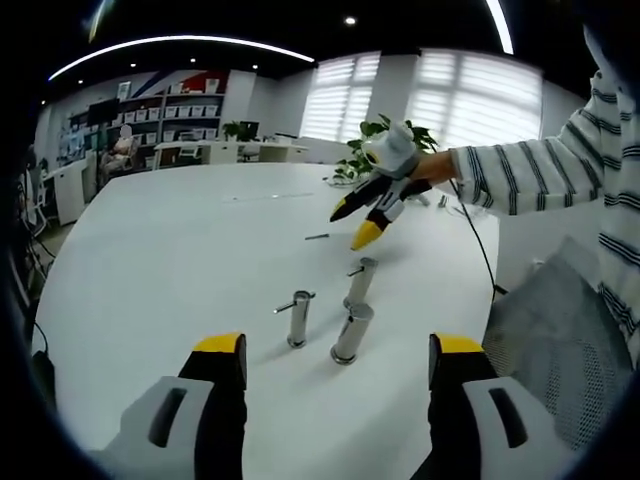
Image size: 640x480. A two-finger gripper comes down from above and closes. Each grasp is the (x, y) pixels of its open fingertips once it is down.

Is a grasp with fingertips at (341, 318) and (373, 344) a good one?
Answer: Yes

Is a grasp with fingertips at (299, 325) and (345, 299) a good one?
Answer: No

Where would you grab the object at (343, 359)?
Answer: [[330, 325], [373, 343]]

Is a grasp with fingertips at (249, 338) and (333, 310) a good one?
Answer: Yes

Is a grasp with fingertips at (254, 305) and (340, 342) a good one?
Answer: No

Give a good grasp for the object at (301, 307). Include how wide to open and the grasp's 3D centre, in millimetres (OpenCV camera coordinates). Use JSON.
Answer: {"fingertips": [[268, 350], [314, 300]], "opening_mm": 74, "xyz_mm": [-35, 68, 172]}

